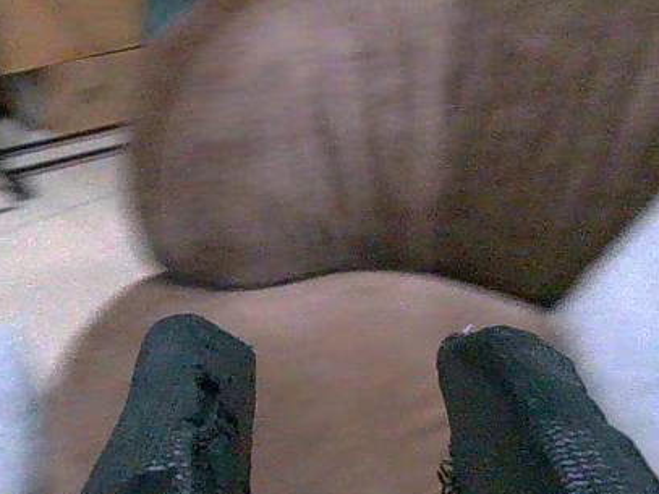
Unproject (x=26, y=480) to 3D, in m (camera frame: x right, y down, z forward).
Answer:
(-0.236, 0.182, 0.489)

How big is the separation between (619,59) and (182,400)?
2.170 ft

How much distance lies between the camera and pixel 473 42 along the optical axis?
67.0cm

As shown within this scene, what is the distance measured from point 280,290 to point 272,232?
0.060 meters

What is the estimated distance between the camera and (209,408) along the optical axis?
0.071 metres

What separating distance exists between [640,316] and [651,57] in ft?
0.875

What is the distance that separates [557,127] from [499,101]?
0.061 m

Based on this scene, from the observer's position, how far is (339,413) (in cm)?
49.2

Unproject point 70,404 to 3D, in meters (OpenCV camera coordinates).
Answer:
(-0.216, 0.132, 0.530)

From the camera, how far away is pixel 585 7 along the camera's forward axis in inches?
25.62

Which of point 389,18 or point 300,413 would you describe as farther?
point 389,18

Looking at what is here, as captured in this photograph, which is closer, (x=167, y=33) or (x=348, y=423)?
(x=348, y=423)

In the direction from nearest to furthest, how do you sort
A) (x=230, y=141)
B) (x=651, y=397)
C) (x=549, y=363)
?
(x=549, y=363), (x=651, y=397), (x=230, y=141)

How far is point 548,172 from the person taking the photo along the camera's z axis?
66.1cm

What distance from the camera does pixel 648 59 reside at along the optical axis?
62.7 cm

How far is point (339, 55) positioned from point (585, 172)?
262 mm

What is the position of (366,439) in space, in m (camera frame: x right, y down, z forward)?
(0.027, 0.141, 0.472)

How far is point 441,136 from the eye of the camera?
68.3 cm

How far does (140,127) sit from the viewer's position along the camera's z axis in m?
0.614

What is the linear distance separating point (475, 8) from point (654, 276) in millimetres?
324

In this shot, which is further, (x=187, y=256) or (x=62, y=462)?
(x=187, y=256)

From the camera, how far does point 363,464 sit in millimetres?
452

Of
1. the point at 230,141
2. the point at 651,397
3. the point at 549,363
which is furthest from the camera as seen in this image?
the point at 230,141
